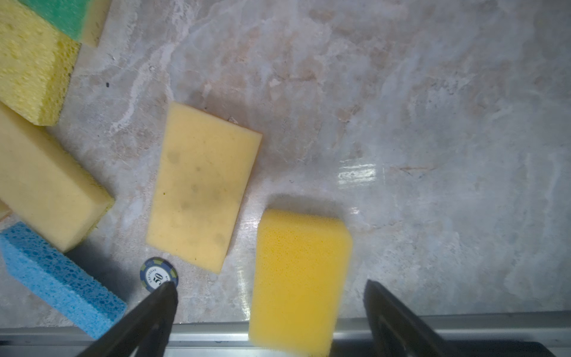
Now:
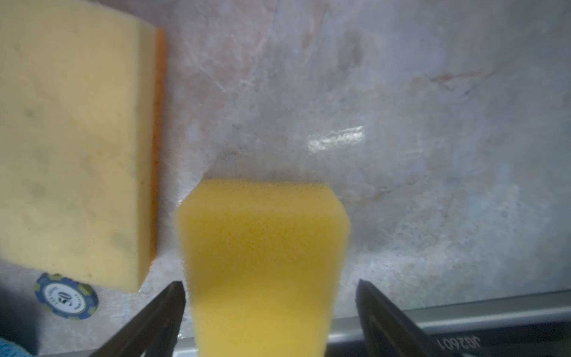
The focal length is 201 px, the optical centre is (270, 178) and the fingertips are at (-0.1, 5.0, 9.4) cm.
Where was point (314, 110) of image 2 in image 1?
[335, 177]
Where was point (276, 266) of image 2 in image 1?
[310, 261]
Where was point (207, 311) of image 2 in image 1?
[263, 291]
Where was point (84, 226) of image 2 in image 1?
[202, 228]
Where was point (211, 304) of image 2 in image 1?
[266, 286]
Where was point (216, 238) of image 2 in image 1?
[278, 242]
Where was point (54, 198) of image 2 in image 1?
[193, 211]
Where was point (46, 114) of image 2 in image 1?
[206, 169]
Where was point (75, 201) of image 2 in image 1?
[203, 213]
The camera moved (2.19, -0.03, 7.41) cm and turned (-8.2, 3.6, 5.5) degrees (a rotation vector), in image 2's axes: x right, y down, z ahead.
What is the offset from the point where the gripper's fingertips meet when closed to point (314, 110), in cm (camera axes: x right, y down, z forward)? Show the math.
In image 1: (335, 177)
Lens distortion: small, but non-square pixels can throw off triangulation
Depth by eye ≈ 8.8 cm
Right of the camera ≈ 1.9 cm
Down from the camera ≈ -2.8 cm
Offset = (right, down, depth) - fingertips = (1.9, -2.8, 8.8) - (-0.1, 5.0, 9.4) = (2.0, -7.8, -0.6) cm
Between the fingers? no
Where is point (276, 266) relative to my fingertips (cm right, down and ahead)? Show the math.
In image 1: (310, 261)
Lens distortion: small
With the camera's turn undone = (310, 261) rotated by (8.2, -3.6, -5.5) degrees = (301, 225)
Shift in y = 225 - 266 = -41 px
Pixels from centre = 225 - 178 = 47 px
Depth = (focal length × move down - pixels from centre × move ahead) / shift = (201 × (-0.03) - 47 × 7.41) / (-41) = (-6.03 - 348.27) / (-41) = -354.3 / (-41) = 8.6 cm
Right of the camera ≈ 0.3 cm
Down from the camera ≈ 3.6 cm
Offset = (right, down, depth) - fingertips = (0.3, 3.6, 8.6) - (-0.1, 5.0, 9.4) = (0.4, -1.4, -0.8) cm
Between the fingers? maybe
